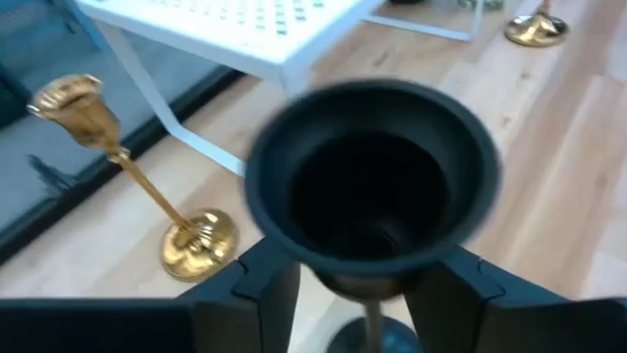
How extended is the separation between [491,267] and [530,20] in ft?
1.463

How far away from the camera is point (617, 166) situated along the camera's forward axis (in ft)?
0.874

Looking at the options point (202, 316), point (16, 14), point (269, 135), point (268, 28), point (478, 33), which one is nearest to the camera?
point (202, 316)

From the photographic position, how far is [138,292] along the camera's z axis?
0.255m

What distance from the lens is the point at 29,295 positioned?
0.876 feet

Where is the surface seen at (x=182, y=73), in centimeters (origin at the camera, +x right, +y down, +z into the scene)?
(-17.6, -13.9, 44.5)

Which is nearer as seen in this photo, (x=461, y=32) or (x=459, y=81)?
(x=459, y=81)

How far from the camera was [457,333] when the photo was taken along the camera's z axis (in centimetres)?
6.6

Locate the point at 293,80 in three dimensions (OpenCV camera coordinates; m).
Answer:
(-0.010, -0.048, 0.164)

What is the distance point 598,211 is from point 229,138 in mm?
340

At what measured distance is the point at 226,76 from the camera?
16.90 inches

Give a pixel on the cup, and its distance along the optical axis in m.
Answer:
(373,177), 0.085 m

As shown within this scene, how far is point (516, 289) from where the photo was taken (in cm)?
6.0

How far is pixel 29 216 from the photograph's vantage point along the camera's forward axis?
0.319m

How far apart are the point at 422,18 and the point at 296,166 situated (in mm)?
481

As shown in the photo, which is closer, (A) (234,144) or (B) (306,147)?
(B) (306,147)

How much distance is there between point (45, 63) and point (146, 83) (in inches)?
100.55

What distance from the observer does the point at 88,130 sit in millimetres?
167
